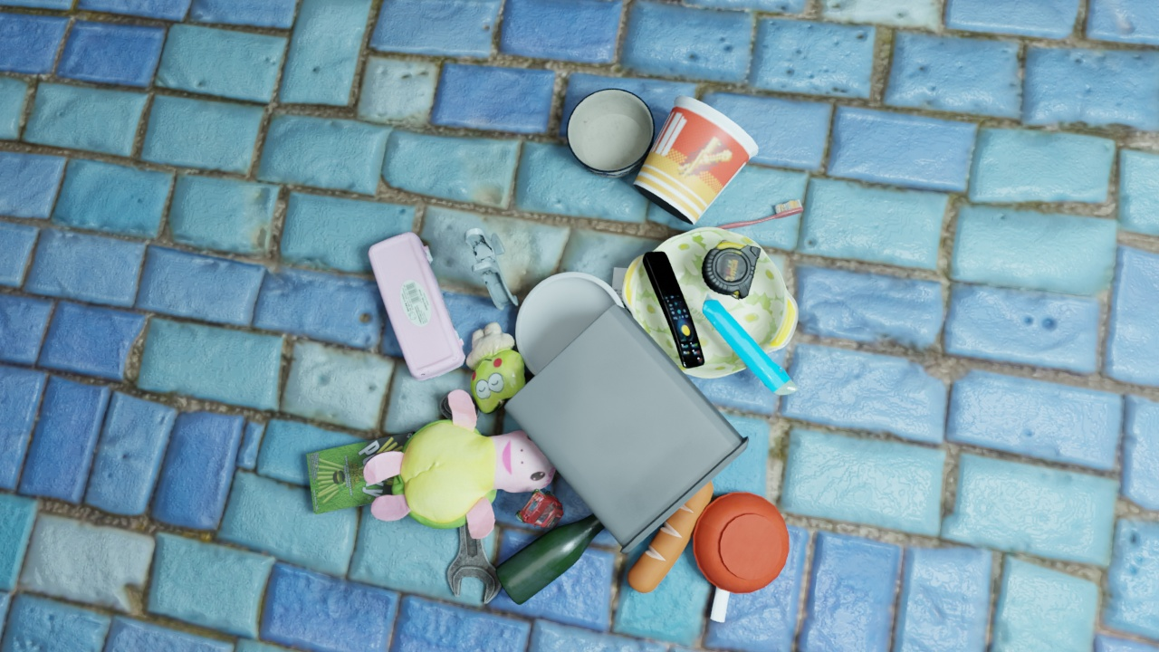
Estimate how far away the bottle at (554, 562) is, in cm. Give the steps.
Endpoints: (503, 589), (598, 519)
Real size ≈ 14.7 cm
Size in pixels = √((598 - 503)² + (589 - 519)²) = 118 px
Focal length ≈ 830 px
Distance from the camera = focal length × real size / size in pixels = 830 × 14.7 / 118 = 103.4 cm
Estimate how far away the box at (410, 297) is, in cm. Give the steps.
Endpoints: (390, 237), (442, 374)
Real size ≈ 19.7 cm
Size in pixels = √((442 - 390)² + (374 - 237)²) = 147 px
Distance from the camera = focal length × real size / size in pixels = 830 × 19.7 / 147 = 111.2 cm
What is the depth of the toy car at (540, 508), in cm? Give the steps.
Endpoints: (549, 489), (523, 522)
Real size ≈ 5.2 cm
Size in pixels = √((549 - 523)² + (522 - 489)²) = 42 px
Distance from the camera = focal length × real size / size in pixels = 830 × 5.2 / 42 = 102.8 cm
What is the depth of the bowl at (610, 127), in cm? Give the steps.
Endpoints: (612, 88), (612, 177)
Real size ≈ 11.8 cm
Size in pixels = 177 - 88 = 89 px
Distance from the camera = focal length × real size / size in pixels = 830 × 11.8 / 89 = 110.0 cm
